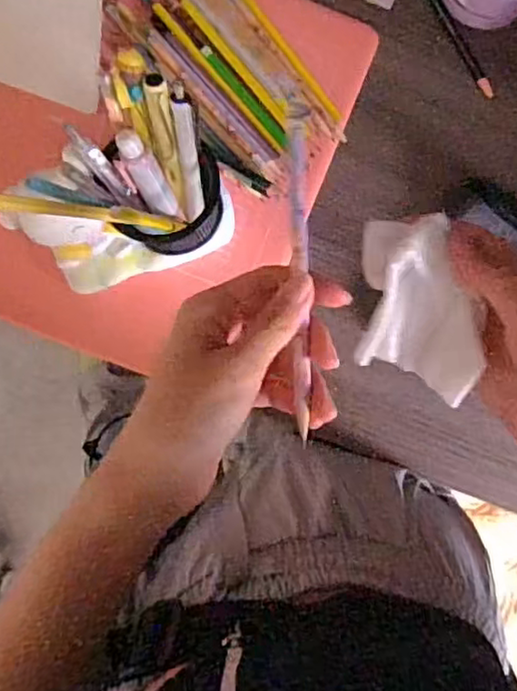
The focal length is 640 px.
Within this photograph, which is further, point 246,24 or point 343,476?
point 246,24

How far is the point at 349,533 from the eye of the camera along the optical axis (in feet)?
1.287

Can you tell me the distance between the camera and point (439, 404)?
1.646 ft

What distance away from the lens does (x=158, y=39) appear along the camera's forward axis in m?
0.475

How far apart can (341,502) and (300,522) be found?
0.029 metres

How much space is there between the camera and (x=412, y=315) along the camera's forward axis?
0.309m

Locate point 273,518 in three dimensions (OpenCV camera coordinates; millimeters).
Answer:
(12, 103, 412)

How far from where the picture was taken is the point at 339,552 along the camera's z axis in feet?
1.242

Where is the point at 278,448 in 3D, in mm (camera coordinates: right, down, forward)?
(17, 72, 480)

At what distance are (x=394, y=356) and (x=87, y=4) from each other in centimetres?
31.0

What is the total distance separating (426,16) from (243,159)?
0.650 feet

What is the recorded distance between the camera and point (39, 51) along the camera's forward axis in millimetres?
443

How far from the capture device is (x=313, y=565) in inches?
14.62

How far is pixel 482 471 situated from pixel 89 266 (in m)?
0.332

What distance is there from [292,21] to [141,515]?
15.91 inches

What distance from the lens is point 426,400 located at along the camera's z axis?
503mm

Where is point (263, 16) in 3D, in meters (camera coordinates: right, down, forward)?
(0.004, -0.262, 0.483)

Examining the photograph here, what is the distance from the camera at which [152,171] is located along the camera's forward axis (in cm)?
39.2

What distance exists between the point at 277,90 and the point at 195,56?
67mm
